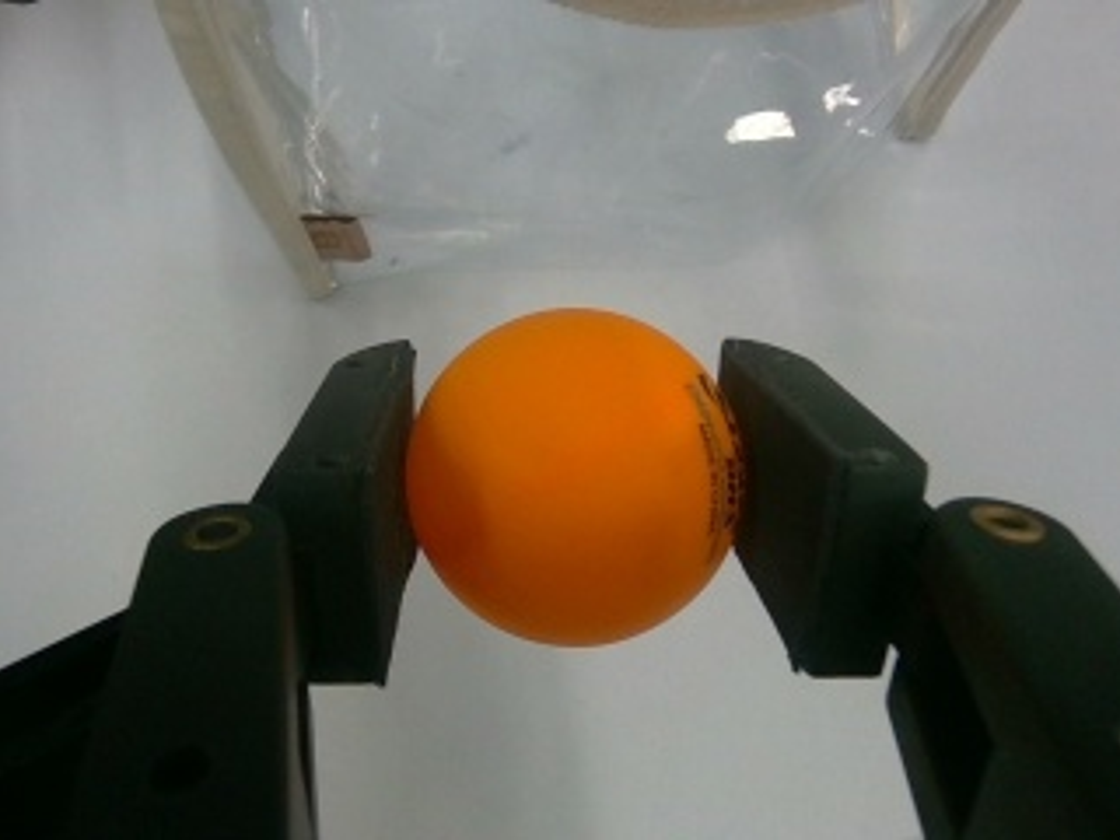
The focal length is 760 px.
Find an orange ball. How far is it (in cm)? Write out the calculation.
Pixel: (572, 456)
Endpoints: (574, 309), (574, 642)
Apparent size = 642 - 309 = 333 px
Real size: about 4.1 cm
Distance = focal length * real size / apparent size = 760 * 4.1 / 333 = 9.4 cm
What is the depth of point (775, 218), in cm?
27.9
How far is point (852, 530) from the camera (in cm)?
7.5
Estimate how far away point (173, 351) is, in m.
0.291
